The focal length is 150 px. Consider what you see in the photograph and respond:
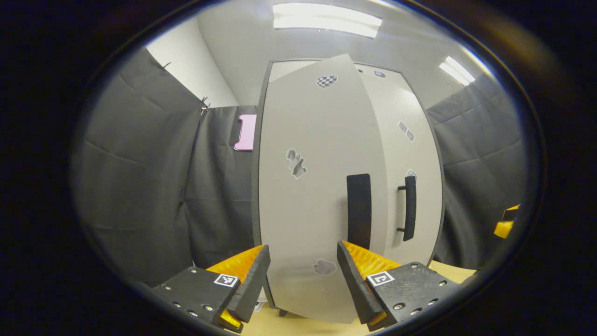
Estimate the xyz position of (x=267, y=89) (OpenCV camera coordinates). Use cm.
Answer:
(-10.3, -28.7, 39.5)

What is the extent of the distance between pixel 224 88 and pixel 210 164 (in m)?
2.039

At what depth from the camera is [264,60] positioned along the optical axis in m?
1.657

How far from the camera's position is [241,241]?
2.601 ft

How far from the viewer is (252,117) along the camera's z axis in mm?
1067

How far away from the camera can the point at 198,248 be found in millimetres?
701

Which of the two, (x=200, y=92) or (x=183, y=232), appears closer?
(x=183, y=232)

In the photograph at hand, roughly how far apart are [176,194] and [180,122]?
57.3 cm

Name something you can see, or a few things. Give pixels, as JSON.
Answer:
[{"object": "black handle", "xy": [359, 210]}, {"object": "bar handle", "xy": [410, 207]}, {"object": "grey shoe cabinet", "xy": [298, 93]}]

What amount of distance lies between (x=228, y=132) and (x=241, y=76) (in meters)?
1.864

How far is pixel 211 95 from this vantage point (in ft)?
5.475

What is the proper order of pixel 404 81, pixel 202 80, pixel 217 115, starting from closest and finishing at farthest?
pixel 404 81 → pixel 217 115 → pixel 202 80

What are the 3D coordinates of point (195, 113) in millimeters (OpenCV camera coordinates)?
(-857, -534, 924)

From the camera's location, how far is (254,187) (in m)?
0.332

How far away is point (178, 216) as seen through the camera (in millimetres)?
669

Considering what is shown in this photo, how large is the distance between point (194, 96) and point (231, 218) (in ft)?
3.818

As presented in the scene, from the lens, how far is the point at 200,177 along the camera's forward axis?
0.848 meters

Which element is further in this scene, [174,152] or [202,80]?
[202,80]
